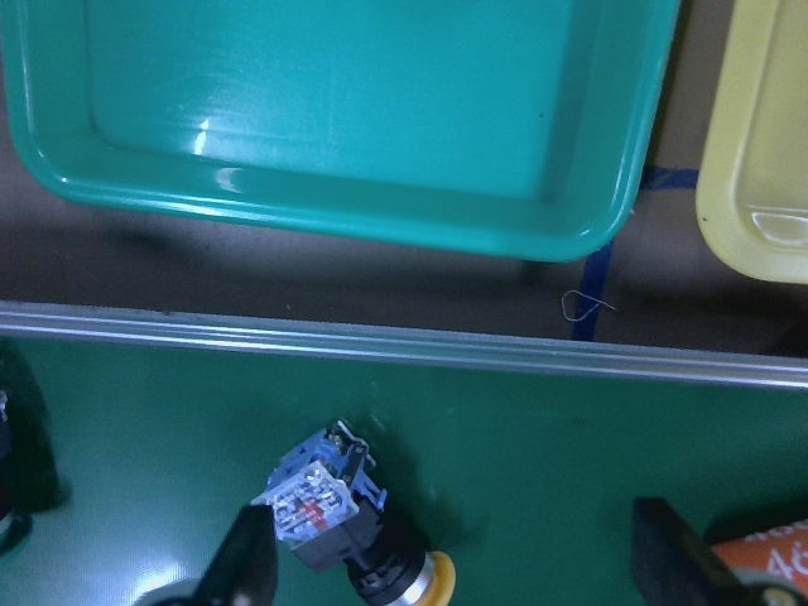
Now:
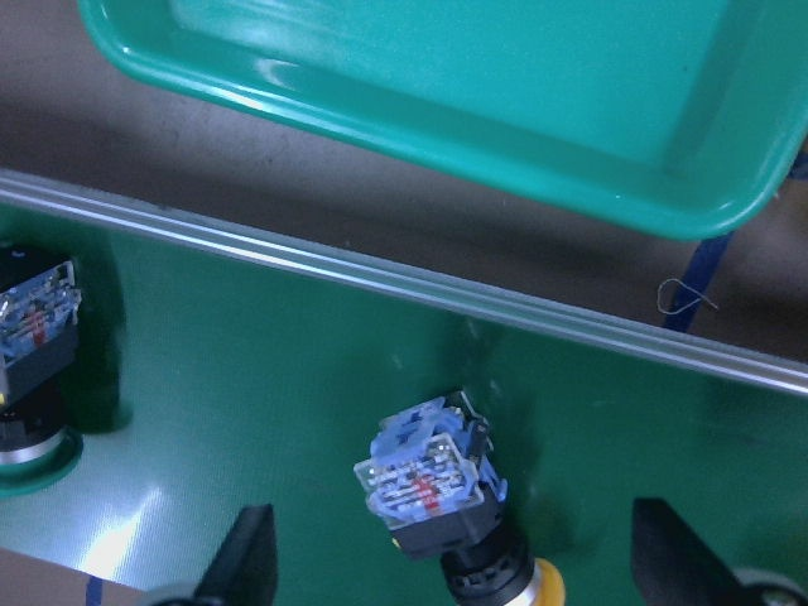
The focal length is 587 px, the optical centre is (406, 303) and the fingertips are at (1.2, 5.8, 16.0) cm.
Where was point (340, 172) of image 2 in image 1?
[269, 248]
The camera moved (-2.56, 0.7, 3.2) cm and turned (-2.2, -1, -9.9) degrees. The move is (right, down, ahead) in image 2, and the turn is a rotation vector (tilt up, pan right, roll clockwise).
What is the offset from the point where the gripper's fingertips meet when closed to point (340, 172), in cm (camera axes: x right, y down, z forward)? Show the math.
In image 1: (269, 248)
Lens distortion: small
With the camera's turn undone = (269, 248) rotated by (2.2, 1, 9.9) degrees = (292, 204)
Disparity in x = 292 - 340 = -48 px
Pixels from centre = 292 - 406 = -114 px
Depth = (focal length * move right - pixels from centre * move ahead) / disparity = (587 * (-2.56) - (-114) * 3.2) / (-48) = (-1502.72 - (-364.8)) / (-48) = -1137.92 / (-48) = 23.7 cm
Right of the camera = (x - centre x) * depth / focal length = (340 - 406) * 23.7 / 587 = -2.7 cm
Down from the camera = (y - centre y) * depth / focal length = (172 - 303) * 23.7 / 587 = -5.3 cm
Offset = (right, down, depth) - fingertips = (-2.7, -5.3, 23.7) - (1.2, 5.8, 16.0) = (-3.9, -11.1, 7.7) cm
Between the fingers? no
